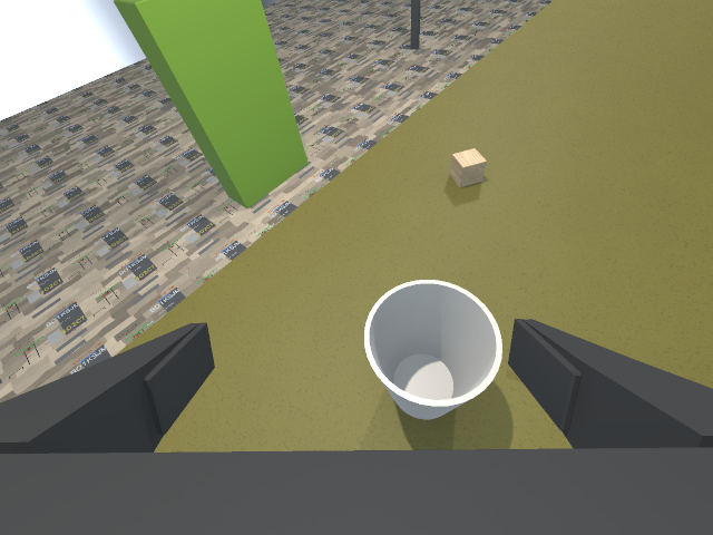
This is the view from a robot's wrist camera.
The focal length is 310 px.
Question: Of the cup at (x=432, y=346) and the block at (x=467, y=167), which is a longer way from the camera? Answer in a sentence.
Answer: The block is farther.

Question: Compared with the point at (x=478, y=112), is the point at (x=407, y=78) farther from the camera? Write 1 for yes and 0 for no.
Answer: 1

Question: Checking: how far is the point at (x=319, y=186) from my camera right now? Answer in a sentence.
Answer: It's about 167.6cm away.

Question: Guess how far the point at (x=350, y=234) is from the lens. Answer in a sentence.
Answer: Its depth is about 35.3cm.

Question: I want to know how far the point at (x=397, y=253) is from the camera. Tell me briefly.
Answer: 32.8cm or so.

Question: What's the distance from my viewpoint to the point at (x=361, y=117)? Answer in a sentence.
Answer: The camera is 206.5cm from the point at (x=361, y=117).

